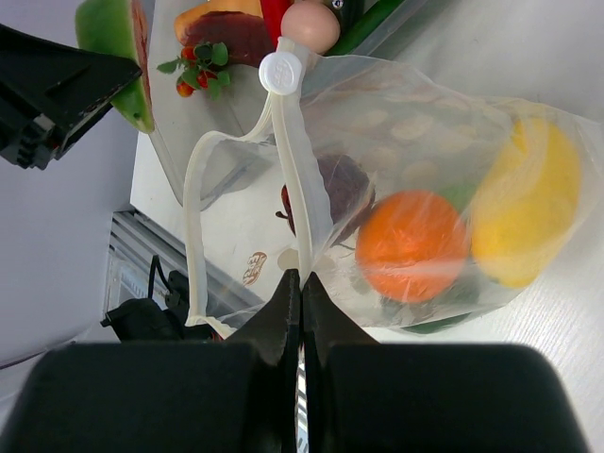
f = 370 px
point column 120, row 83 distance from viewpoint	26 cm
point column 165, row 192 camera depth	62 cm
point column 95, row 68 depth	26 cm
